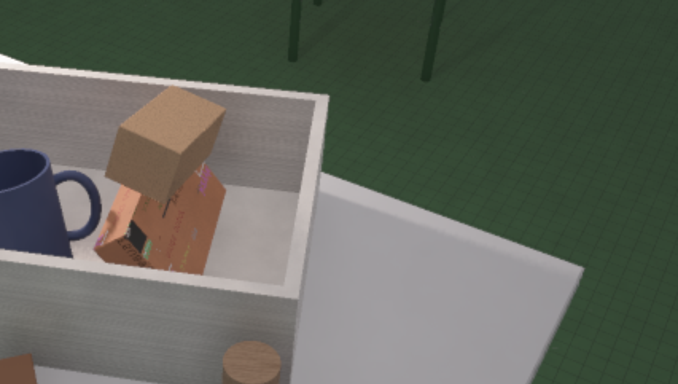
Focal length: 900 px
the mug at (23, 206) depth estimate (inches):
29.0
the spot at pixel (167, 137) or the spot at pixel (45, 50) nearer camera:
spot at pixel (167, 137)
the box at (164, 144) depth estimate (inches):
29.3
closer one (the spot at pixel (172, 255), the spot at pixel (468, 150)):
spot at pixel (172, 255)
